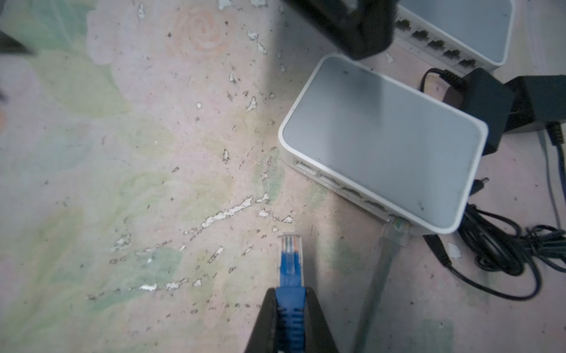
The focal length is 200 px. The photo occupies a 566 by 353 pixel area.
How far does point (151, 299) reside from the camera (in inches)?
4.27

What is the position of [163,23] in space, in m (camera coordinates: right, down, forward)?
(-0.083, -0.101, 0.133)

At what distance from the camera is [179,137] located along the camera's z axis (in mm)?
124

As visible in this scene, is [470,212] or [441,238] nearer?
[470,212]

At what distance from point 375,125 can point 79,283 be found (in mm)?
180

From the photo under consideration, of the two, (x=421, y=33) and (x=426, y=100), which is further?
(x=421, y=33)

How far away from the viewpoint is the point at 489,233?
0.115m

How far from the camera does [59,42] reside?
12.1 centimetres

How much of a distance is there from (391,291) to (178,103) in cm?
17.9

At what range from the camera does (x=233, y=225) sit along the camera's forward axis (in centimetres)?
12.1

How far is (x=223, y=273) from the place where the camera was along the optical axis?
116 millimetres

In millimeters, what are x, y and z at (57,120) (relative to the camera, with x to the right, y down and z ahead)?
(-132, -35, 114)

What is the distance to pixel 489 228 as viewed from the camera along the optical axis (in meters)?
0.117

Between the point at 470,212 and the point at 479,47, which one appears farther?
the point at 479,47

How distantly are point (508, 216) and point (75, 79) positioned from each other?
1.035 ft

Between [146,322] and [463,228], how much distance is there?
0.192 metres

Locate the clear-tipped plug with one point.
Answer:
(289,256)

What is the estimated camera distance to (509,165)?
0.166m
